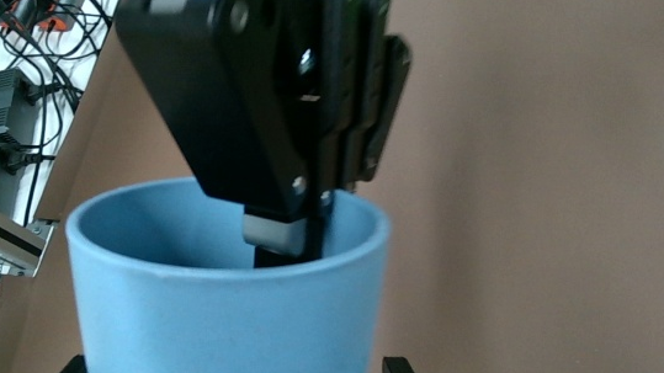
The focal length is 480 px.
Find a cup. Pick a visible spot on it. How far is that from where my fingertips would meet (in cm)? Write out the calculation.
Where the fingertips would meet: pixel (243, 365), depth ≈ 16.4 cm
Cup: pixel (227, 367), depth ≈ 10.9 cm
Forward = object depth - fingertip depth = 10.9 - 16.4 = -5.5 cm
Right of the fingertips ≈ 0.0 cm
Down from the fingertips ≈ -2.0 cm
Distance = √(forward² + right² + down²) = √((-5.5)² + 0.0² + (-2.0)²) = 5.9 cm
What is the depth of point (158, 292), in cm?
10.2
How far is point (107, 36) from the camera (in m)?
0.77
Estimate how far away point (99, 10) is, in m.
0.80
